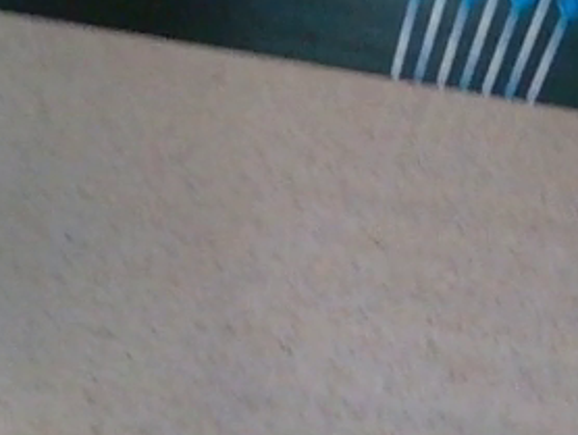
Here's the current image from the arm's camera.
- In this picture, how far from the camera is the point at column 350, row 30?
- Roughly 63.4 cm.
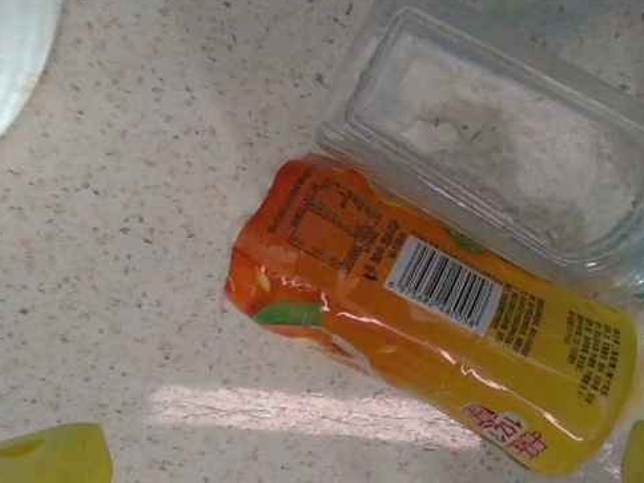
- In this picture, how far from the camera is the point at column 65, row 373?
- Roughly 25.9 cm.
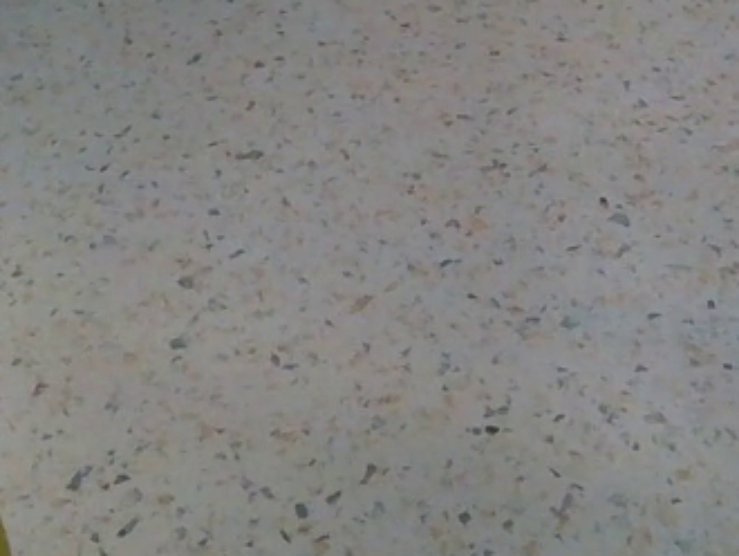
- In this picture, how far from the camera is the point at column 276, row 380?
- Roughly 20.1 cm.
